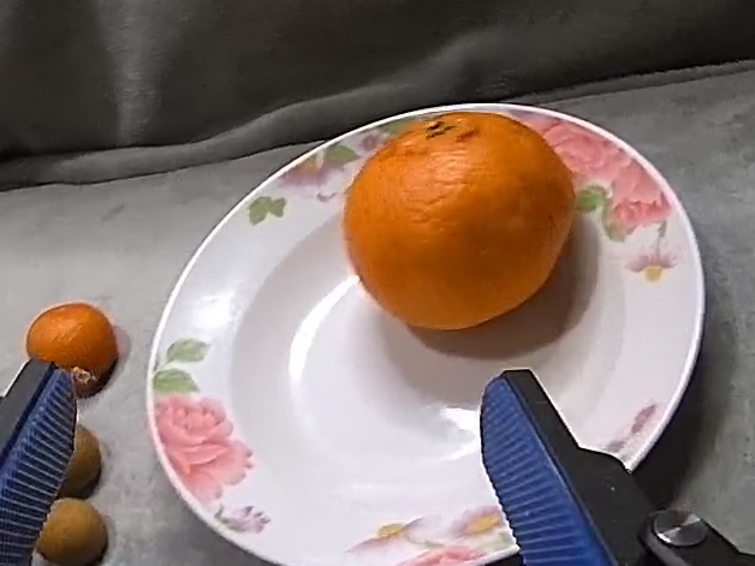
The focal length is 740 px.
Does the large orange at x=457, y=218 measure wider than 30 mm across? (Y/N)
Y
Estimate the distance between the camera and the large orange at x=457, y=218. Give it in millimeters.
Relative to the camera, the large orange at x=457, y=218 sits at a depth of 199 mm.
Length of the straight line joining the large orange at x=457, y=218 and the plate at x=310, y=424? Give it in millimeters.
The vector from the large orange at x=457, y=218 to the plate at x=310, y=424 has a length of 87 mm.
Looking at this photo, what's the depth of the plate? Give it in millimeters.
Relative to the camera, the plate sits at a depth of 234 mm.
